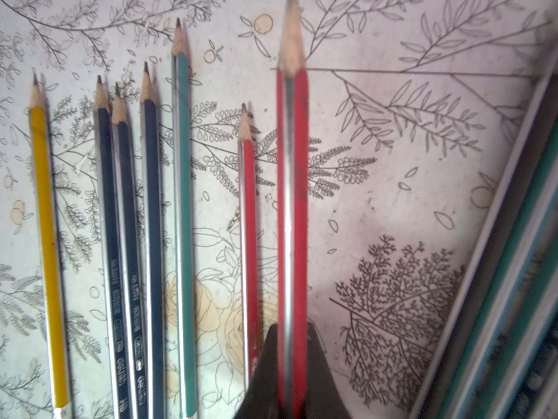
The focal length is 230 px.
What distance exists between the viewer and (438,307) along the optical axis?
0.085 metres

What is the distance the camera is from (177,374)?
0.118 m

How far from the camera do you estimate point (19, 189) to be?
14.5 cm

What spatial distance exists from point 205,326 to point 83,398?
8.9 cm

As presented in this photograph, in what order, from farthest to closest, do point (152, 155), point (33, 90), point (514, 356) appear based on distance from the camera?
1. point (33, 90)
2. point (152, 155)
3. point (514, 356)

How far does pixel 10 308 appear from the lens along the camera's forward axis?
0.150 metres

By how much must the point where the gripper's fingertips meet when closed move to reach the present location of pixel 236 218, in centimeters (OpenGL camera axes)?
(-2.4, 4.6, -1.1)

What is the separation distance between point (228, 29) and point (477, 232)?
5.01 inches

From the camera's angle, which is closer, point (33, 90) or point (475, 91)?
point (475, 91)

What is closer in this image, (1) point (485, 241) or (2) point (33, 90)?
(1) point (485, 241)

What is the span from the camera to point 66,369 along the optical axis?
0.442 feet

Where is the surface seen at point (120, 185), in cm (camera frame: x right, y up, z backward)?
(-7.5, 1.1, -11.6)

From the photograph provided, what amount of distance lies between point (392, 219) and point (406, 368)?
0.054 m

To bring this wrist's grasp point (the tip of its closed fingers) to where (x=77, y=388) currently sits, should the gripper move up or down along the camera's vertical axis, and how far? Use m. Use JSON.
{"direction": "down", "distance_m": 0.043}

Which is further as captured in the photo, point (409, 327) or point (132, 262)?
point (132, 262)

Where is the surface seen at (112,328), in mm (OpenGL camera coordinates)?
(-81, -54, -120)

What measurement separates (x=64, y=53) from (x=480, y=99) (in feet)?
0.658

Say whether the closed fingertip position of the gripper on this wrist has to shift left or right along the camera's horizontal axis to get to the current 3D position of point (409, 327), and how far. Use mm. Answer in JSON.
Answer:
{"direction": "right", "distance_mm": 45}

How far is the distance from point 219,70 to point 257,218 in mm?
65

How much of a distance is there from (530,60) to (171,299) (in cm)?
16.9

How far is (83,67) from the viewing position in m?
0.129

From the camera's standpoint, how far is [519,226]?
7.3cm

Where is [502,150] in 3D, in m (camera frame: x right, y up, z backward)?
(0.078, 0.019, -0.078)

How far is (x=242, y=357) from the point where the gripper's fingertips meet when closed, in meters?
0.027

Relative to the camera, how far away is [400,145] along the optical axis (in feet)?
0.285

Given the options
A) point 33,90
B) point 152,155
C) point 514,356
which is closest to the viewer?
point 514,356

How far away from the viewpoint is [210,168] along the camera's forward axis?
0.109 metres
